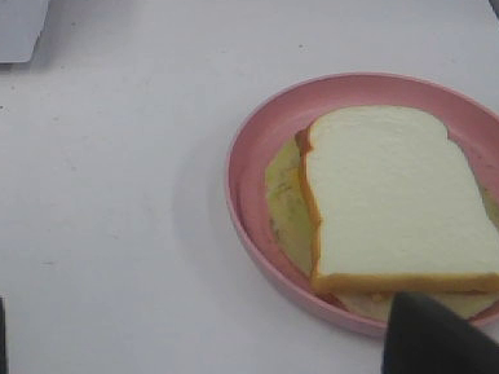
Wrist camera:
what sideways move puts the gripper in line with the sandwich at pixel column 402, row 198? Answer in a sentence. Seen from the wrist camera, the sandwich at pixel column 402, row 198 is offset from the fingertips by 12.9 centimeters to the right.
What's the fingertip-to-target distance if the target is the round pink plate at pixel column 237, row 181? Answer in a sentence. The round pink plate at pixel column 237, row 181 lies roughly 32.0 centimeters from the fingertips.
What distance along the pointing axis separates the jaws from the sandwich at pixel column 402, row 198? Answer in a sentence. The along-axis distance from the fingertips to the sandwich at pixel column 402, row 198 works out to 25.2 centimeters.
